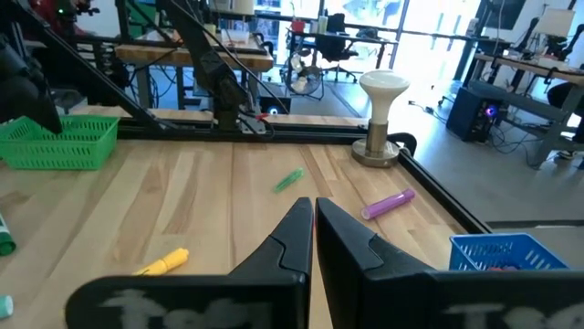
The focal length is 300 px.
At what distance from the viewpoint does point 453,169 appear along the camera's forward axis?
2468mm

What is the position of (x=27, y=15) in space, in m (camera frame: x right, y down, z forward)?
(-0.423, -0.236, 0.475)

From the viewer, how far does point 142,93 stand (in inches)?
60.62

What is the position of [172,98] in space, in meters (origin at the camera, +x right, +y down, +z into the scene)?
(-1.050, -0.564, 2.632)

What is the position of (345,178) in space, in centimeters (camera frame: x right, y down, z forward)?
(10.2, 3.1, 54.9)

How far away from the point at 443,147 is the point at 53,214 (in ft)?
10.046

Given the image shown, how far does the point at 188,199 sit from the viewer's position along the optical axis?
0.446 m

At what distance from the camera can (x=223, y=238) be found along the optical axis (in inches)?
15.04

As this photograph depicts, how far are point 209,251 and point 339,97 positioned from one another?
3.572 metres

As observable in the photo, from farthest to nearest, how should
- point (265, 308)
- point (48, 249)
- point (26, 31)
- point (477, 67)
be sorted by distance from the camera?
1. point (477, 67)
2. point (26, 31)
3. point (48, 249)
4. point (265, 308)

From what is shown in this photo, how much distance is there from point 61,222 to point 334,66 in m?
3.879

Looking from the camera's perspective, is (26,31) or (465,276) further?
(26,31)

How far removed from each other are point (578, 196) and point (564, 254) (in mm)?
961

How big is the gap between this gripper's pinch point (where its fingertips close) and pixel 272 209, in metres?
0.341

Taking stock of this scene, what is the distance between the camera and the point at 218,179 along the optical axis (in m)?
0.503

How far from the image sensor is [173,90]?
8.798 feet

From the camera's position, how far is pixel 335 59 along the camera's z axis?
12.063ft

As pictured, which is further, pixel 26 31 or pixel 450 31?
pixel 450 31

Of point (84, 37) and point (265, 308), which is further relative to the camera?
point (84, 37)

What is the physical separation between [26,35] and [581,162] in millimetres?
4007

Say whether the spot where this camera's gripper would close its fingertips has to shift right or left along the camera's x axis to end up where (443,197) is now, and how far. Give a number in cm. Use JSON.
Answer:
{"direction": "right", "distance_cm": 24.8}

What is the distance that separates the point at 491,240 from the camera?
34.9 centimetres

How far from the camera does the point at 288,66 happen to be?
3551 millimetres

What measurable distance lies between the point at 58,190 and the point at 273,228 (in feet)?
1.051

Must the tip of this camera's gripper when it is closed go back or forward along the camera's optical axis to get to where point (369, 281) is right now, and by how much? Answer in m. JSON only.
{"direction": "back", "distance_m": 0.051}

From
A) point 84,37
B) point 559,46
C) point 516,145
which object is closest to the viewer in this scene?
point 84,37

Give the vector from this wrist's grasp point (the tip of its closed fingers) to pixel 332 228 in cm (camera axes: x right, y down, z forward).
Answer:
(0.1, 0.0, -2.7)
